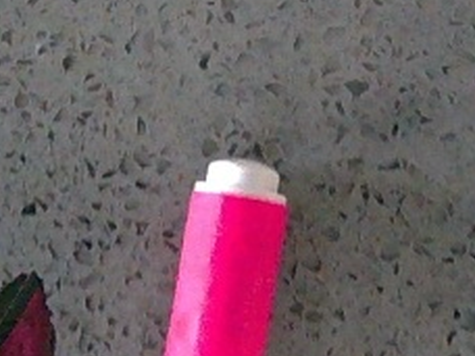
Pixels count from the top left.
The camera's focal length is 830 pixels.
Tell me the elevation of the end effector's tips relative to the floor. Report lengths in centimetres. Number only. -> 4.0
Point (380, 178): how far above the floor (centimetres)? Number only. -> 0.0
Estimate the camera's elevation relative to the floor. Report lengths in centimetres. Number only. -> 14.2
